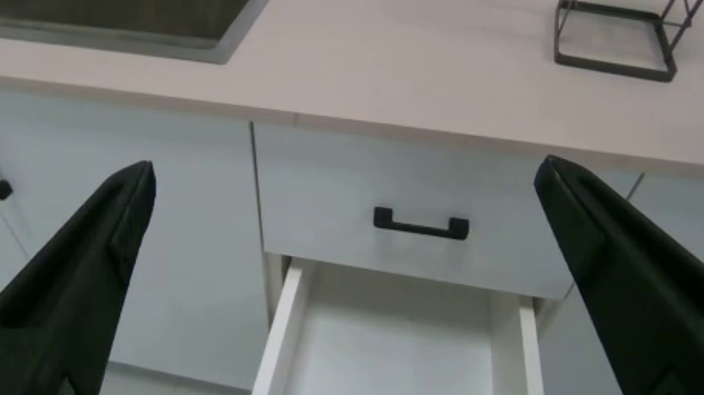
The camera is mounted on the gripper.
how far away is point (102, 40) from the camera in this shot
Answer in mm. Approximately 554 mm
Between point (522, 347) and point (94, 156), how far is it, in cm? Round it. Approximately 56 cm
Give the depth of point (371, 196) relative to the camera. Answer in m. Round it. Approximately 0.56 m
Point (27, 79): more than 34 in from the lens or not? Nope
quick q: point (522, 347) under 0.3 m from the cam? Nope
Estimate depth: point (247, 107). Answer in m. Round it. Approximately 0.48 m
